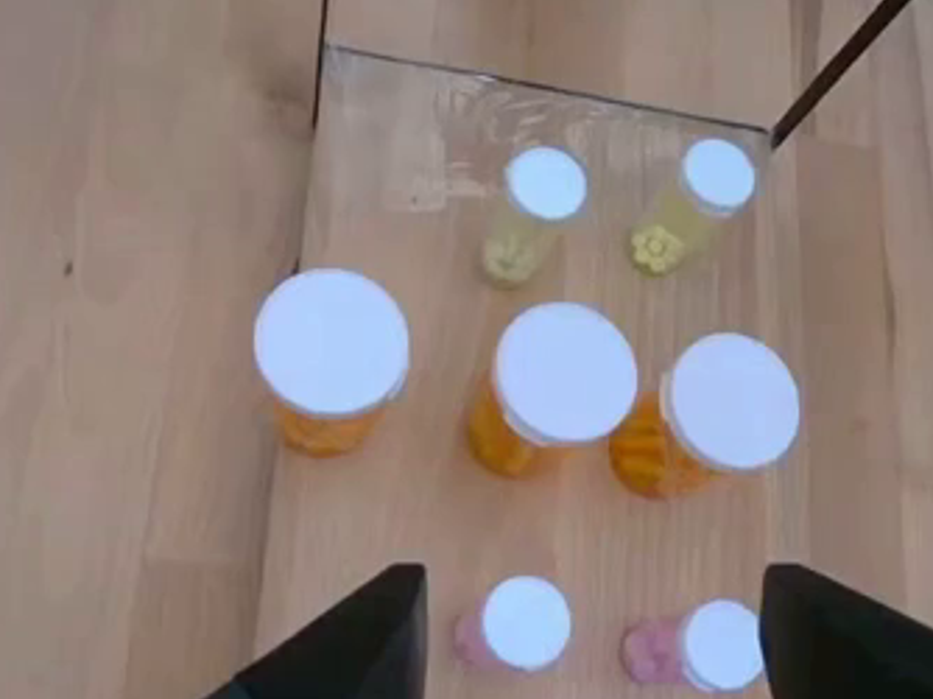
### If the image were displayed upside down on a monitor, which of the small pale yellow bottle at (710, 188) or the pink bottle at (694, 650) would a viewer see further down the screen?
The small pale yellow bottle

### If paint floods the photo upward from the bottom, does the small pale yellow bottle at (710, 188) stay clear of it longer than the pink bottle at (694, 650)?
Yes

